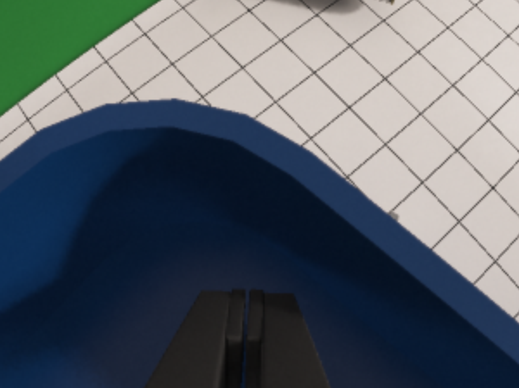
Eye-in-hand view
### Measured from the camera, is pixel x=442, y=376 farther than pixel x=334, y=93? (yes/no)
No

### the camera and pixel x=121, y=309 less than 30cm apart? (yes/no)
Yes

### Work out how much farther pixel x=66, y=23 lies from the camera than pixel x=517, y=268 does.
About 2.9cm

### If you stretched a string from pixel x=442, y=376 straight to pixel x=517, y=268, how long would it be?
About 4.1cm

